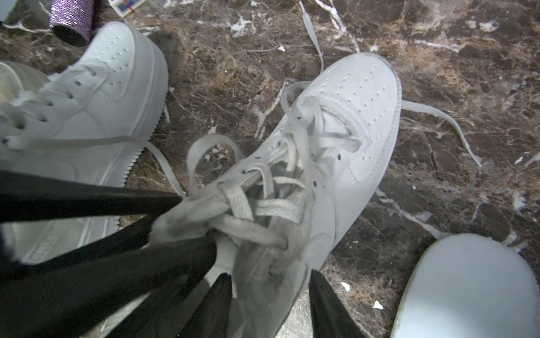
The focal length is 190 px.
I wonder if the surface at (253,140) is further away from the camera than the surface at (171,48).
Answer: no
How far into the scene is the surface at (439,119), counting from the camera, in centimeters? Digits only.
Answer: 18.2
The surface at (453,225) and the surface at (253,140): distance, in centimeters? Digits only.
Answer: 19.7
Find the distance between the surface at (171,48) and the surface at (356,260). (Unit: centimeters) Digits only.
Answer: 31.5
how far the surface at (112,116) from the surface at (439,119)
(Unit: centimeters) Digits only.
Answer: 31.1
